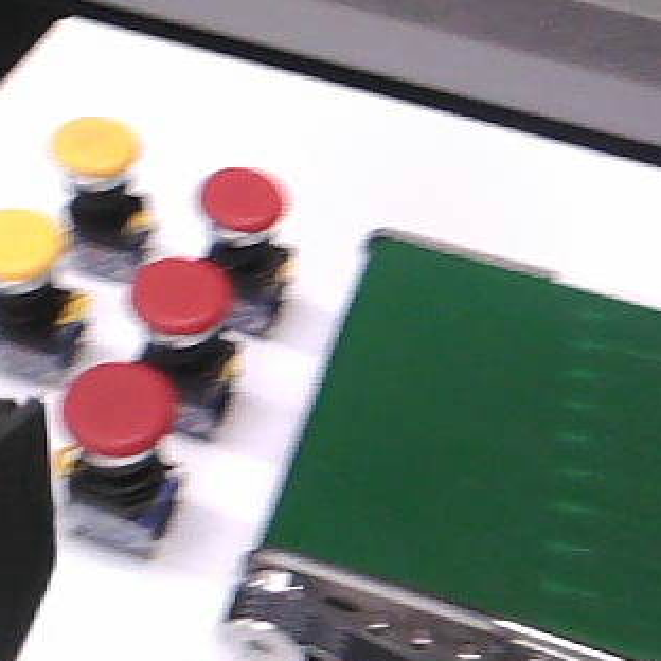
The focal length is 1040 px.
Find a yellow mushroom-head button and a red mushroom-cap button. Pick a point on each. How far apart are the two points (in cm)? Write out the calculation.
Yellow mushroom-head button: pixel (94, 147), depth: about 44.2 cm
Red mushroom-cap button: pixel (117, 405), depth: about 34.9 cm
Offset across the image: about 10.0 cm
Depth offset = 44.2 - 34.9 = 9.3 cm
Straight-line distance = sqrt(offset across the image^2 + depth offset^2) = sqrt(10.0^2 + 9.3^2) = 13.7 cm
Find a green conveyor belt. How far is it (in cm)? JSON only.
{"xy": [526, 450], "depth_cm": 36.5}
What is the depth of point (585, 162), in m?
0.593
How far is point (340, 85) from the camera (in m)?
0.622
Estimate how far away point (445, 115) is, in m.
0.610
